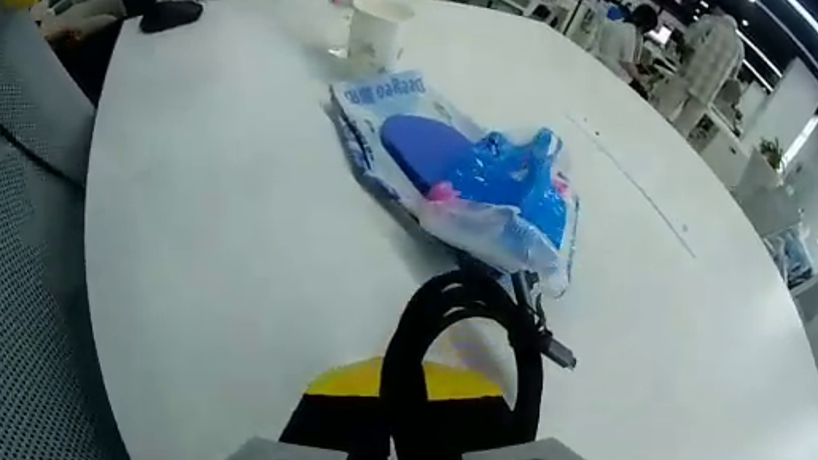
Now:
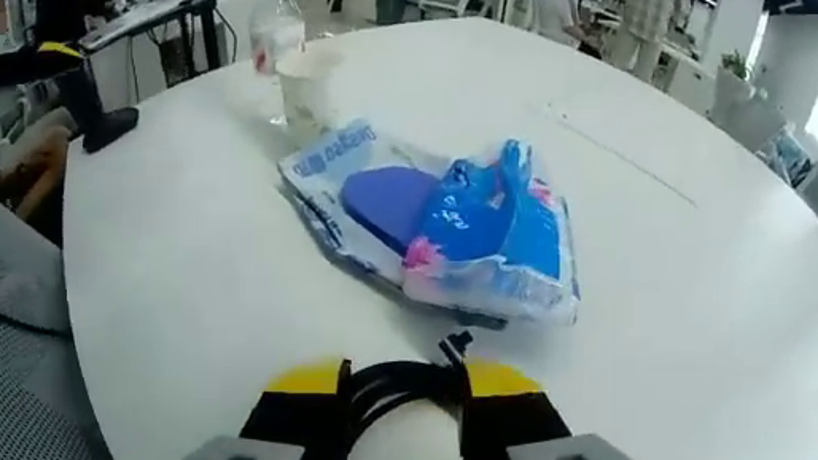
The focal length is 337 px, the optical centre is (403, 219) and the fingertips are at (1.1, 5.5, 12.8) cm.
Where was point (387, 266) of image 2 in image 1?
[409, 197]
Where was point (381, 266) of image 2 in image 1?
[403, 196]
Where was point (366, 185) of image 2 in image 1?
[406, 127]
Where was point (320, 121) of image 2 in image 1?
[379, 62]
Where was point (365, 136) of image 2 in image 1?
[415, 86]
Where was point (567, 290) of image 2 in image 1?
[562, 267]
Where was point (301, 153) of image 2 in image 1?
[354, 83]
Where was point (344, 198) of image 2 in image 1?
[383, 132]
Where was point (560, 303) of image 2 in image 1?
[554, 274]
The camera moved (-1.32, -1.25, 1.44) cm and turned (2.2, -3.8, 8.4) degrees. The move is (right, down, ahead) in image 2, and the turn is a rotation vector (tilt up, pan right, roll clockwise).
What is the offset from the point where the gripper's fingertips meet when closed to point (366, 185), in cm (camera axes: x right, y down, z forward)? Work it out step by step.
In image 1: (406, 127)
Lens distortion: too large to triangulate
Estimated depth ≈ 23.0 cm
Right of the camera = (x - centre x) × depth / focal length = (366 - 403) × 23.0 / 337 = -2.5 cm
Down from the camera = (y - centre y) × depth / focal length = (185 - 219) × 23.0 / 337 = -2.3 cm
From the fingertips = (right, down, depth) - fingertips = (-2.5, -2.3, 23.0) - (1.1, 5.5, 12.8) = (-3.6, -7.8, 10.2) cm
Between the fingers? no
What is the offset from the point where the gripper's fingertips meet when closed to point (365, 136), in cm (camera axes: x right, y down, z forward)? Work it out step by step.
In image 1: (415, 86)
Lens distortion: too large to triangulate
Estimated depth ≈ 27.0 cm
Right of the camera ≈ -3.1 cm
Down from the camera ≈ -6.9 cm
From the fingertips = (right, down, depth) - fingertips = (-3.1, -6.9, 27.0) - (1.1, 5.5, 12.8) = (-4.2, -12.4, 14.2) cm
Between the fingers? no
